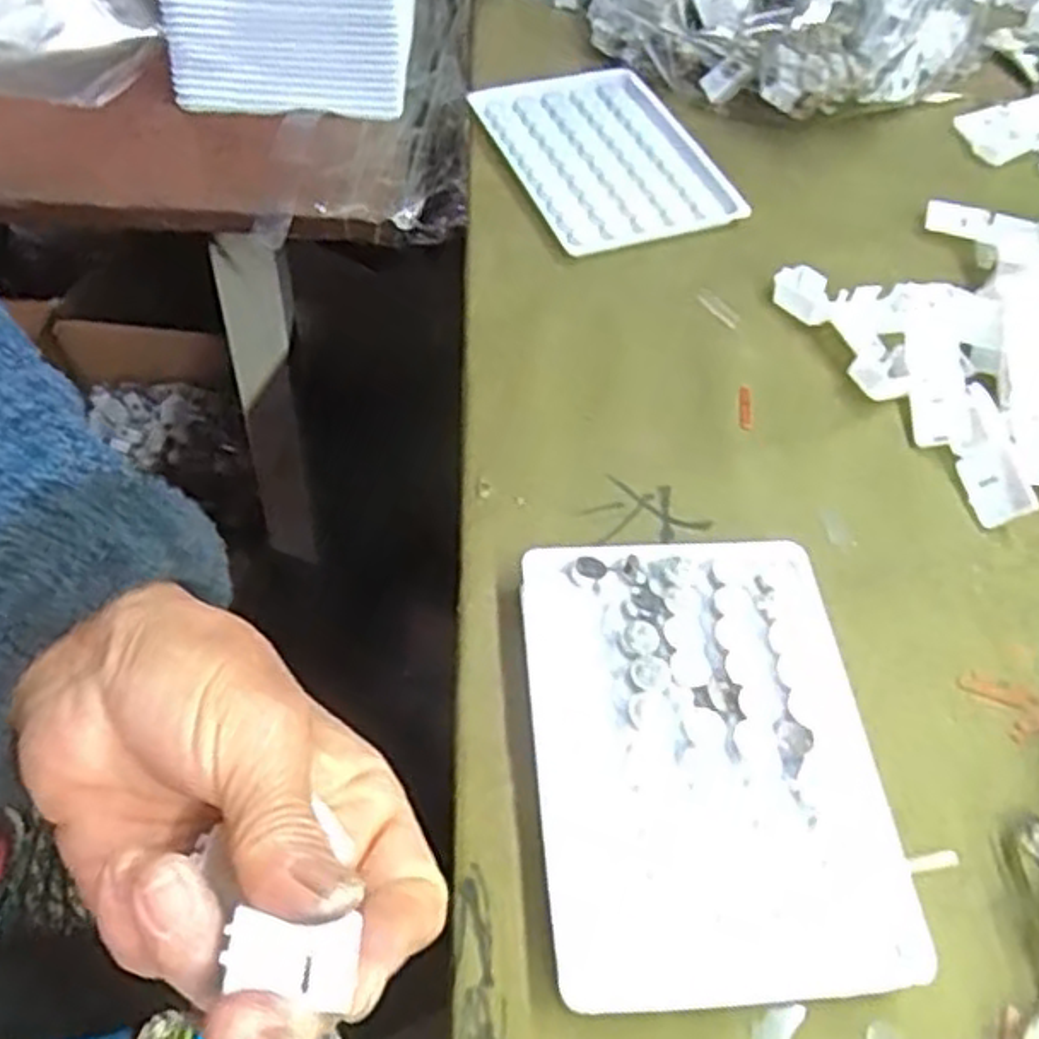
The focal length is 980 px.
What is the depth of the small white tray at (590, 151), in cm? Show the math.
Endpoints: (467, 96), (749, 214)
Physical size ≈ 15.0 cm
Apparent size = sqrt((749 - 467)^2 + (214 - 96)^2) = 306 px
Distance = focal length * physical size / apparent size = 980 * 15.0 / 306 = 48.0 cm
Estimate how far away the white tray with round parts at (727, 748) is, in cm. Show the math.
Endpoints: (727, 542), (727, 1008)
Physical size ≈ 13.4 cm
Apparent size = 1008 - 542 = 466 px
Distance = focal length * physical size / apparent size = 980 * 13.4 / 466 = 28.2 cm
